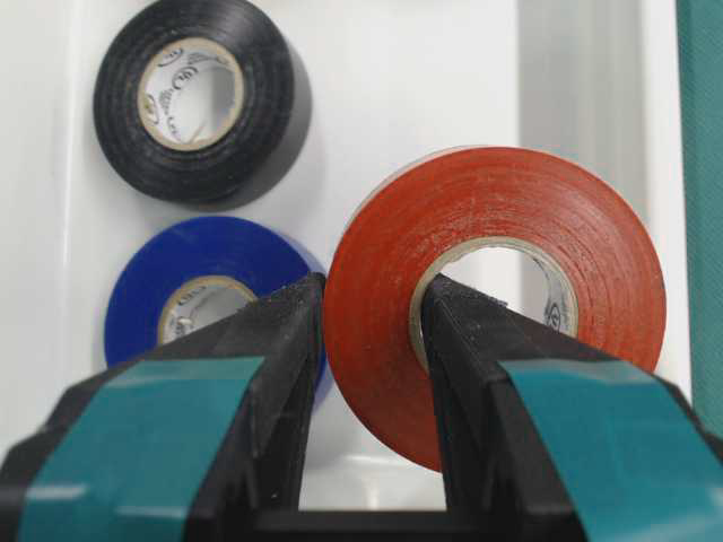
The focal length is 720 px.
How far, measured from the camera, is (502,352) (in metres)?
0.09

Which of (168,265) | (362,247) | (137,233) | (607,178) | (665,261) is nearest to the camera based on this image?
(362,247)

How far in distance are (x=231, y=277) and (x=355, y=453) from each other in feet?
0.22

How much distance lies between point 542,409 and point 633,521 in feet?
0.06

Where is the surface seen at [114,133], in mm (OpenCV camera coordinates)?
(-77, -43, 235)

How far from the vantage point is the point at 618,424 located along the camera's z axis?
72mm

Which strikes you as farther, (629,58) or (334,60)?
(334,60)

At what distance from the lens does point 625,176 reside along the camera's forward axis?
194 millimetres

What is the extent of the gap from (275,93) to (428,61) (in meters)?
0.05

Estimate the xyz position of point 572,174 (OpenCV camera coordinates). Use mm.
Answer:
(41, -17, 131)

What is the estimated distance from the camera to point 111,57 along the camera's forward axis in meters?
0.24

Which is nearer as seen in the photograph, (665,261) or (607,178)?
(665,261)

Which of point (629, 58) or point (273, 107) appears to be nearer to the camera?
point (629, 58)

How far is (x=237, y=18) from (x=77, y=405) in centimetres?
18.1

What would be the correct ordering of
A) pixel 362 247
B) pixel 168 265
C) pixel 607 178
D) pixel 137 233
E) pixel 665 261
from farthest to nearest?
pixel 137 233, pixel 168 265, pixel 607 178, pixel 665 261, pixel 362 247

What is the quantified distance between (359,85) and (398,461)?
12.3 cm

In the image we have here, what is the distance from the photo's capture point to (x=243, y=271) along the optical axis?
0.22 metres

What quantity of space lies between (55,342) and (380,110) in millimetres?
139

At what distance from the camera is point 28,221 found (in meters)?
0.25

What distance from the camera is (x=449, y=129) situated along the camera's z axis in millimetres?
233

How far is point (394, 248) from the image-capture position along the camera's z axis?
0.14 m

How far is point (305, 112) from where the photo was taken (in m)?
0.24

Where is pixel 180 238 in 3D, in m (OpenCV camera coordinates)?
(-0.054, -0.009, 0.228)
